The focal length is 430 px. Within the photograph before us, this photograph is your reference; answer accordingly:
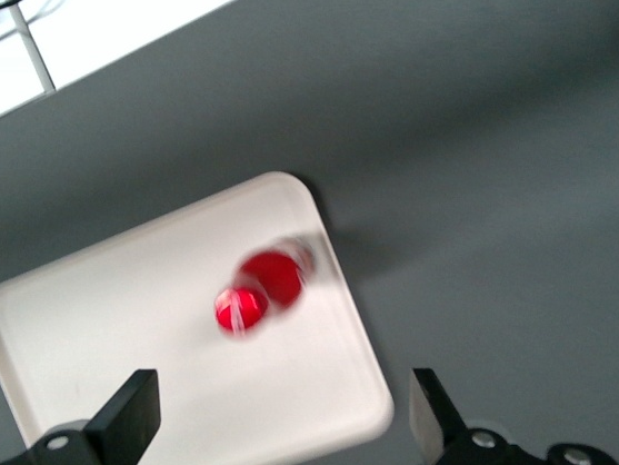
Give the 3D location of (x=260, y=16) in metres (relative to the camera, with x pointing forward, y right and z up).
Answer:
(0.406, -0.047, 0.207)

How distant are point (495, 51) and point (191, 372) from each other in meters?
0.422

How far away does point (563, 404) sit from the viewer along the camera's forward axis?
0.400m

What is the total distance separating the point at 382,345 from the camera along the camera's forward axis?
1.352ft

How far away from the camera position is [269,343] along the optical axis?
16.55 inches

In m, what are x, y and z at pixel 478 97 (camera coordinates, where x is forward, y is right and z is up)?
(0.391, 0.155, 0.124)

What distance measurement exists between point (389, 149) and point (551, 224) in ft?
0.535

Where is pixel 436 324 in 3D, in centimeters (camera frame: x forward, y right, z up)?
(40.6, 12.0, -8.7)

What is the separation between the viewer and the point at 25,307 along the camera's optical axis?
446 mm

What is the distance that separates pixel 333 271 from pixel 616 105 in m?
0.295

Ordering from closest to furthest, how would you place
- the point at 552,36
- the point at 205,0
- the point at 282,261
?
the point at 282,261, the point at 552,36, the point at 205,0

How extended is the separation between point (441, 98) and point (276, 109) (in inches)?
6.10

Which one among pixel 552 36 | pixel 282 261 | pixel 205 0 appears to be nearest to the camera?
pixel 282 261

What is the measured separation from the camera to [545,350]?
1.308 feet

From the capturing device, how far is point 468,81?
0.391 m

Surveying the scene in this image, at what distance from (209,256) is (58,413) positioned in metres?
0.239

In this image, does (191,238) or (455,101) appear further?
(191,238)

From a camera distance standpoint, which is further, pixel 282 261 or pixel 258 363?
pixel 258 363

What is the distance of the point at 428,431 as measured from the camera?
0.378ft

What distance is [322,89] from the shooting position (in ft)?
1.326

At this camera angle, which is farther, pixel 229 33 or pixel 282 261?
pixel 229 33

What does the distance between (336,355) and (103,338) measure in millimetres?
240

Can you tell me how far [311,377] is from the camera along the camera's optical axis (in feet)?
1.369
